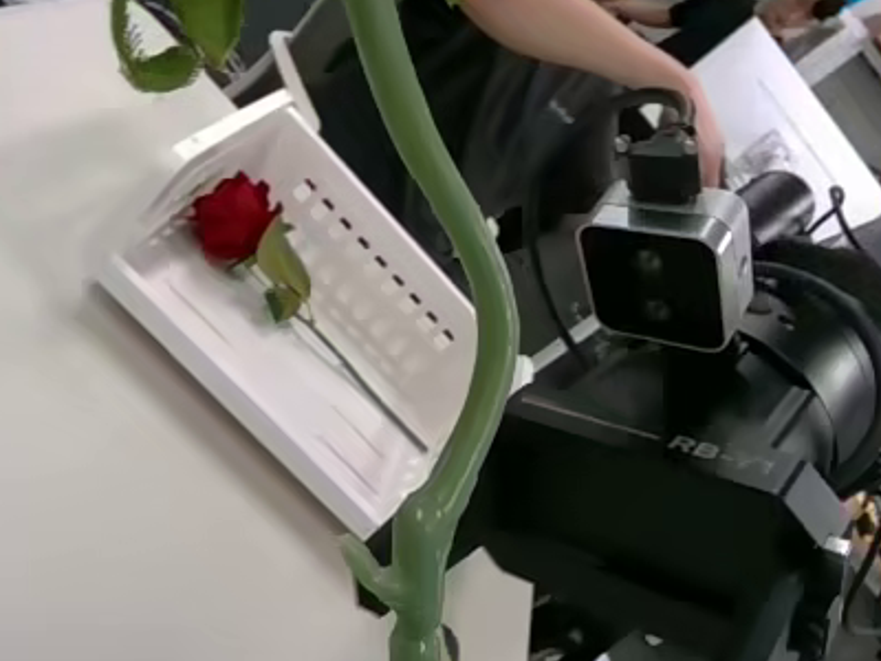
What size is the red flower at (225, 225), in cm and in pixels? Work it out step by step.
Physical size ≈ 6.8 cm
Edges: (199, 241), (269, 200)
Apparent size = √((269 - 199)² + (241 - 200)²) = 81 px
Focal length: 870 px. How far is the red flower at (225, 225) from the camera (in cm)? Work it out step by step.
Distance = focal length · physical size / apparent size = 870 · 6.8 / 81 = 73.0 cm
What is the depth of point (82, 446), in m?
0.53
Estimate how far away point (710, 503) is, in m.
0.23
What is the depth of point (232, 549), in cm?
57.4
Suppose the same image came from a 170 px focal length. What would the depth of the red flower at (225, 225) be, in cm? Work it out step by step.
Distance = focal length · physical size / apparent size = 170 · 6.8 / 81 = 14.3 cm
